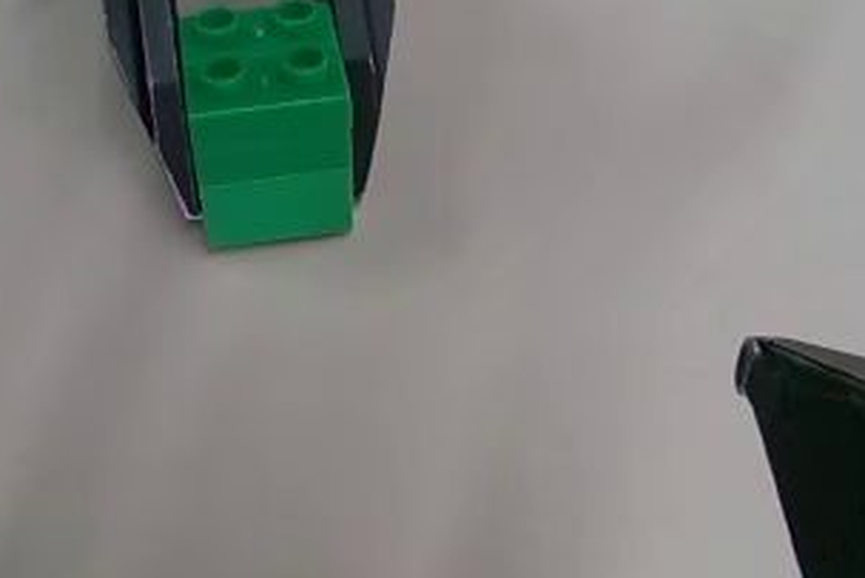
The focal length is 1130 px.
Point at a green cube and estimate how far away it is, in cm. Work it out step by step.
Pixel: (271, 115)
Opposite edges: (258, 10), (284, 240)
Size in pixels = sqrt((284 - 258)**2 + (240 - 10)**2) = 231 px
Real size ~ 4.6 cm
Depth = focal length * real size / size in pixels = 1130 * 4.6 / 231 = 22.5 cm
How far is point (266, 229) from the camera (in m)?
0.229
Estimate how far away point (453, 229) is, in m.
0.233
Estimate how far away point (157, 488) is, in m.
0.205
